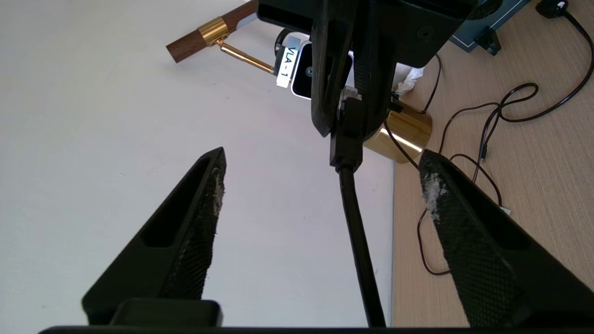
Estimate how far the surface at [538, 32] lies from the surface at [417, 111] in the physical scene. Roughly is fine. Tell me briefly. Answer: It's about 21 centimetres.
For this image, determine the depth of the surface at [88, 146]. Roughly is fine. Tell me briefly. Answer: I'd estimate 45 centimetres.
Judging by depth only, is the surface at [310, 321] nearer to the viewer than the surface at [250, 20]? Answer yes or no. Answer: Yes
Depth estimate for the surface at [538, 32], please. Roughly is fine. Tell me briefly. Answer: Its depth is about 45 centimetres.
